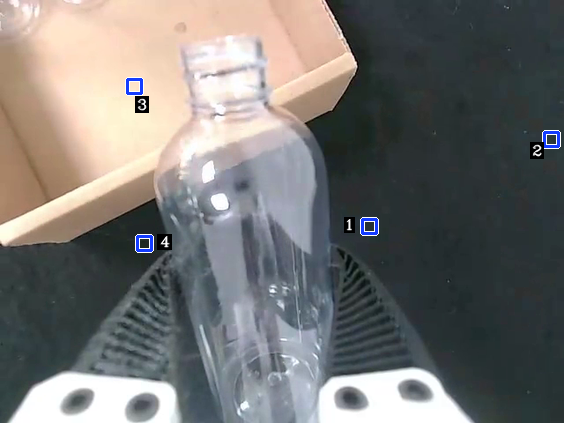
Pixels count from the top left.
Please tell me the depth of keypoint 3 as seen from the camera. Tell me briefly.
Roughly 20.8 centimeters from the viewpoint.
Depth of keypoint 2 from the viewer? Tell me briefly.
Approximately 21.4 centimeters.
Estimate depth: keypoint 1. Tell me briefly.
Roughly 20.8 centimeters from the viewpoint.
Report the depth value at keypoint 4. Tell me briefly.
Roughly 20.4 centimeters.
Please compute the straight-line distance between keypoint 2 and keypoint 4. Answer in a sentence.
I'd say 22.1 centimeters.
